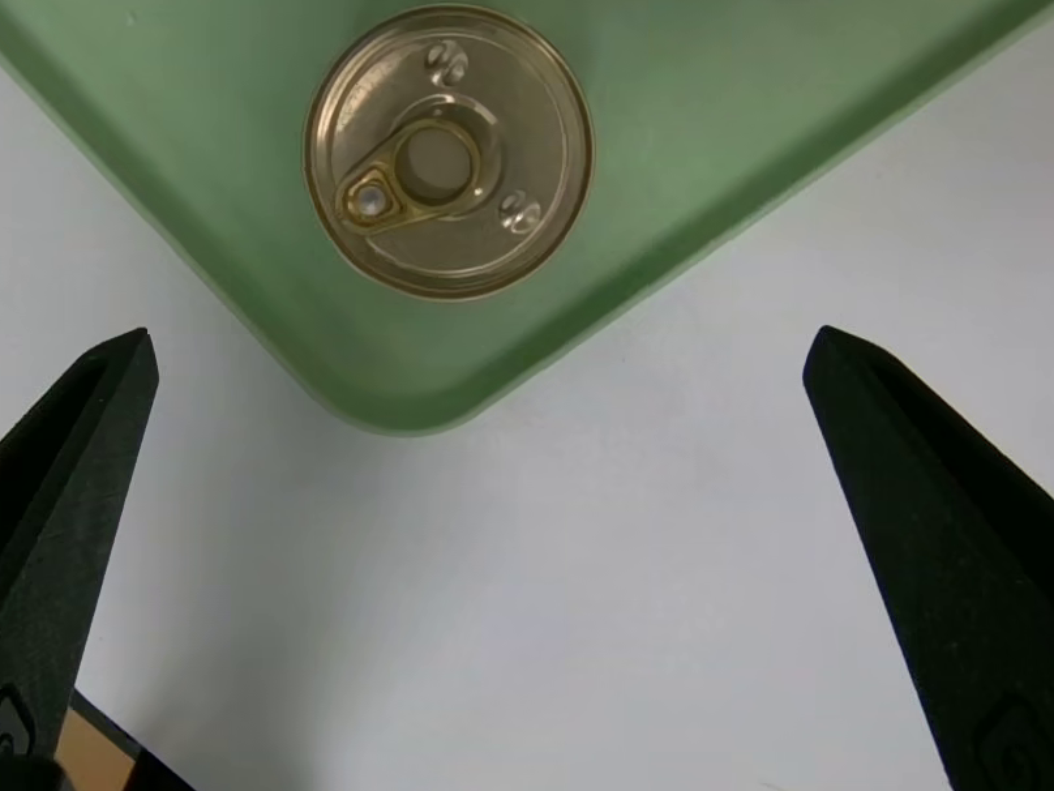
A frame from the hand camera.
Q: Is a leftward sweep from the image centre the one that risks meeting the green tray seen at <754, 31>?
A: no
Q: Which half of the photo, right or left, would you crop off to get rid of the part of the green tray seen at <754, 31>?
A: right
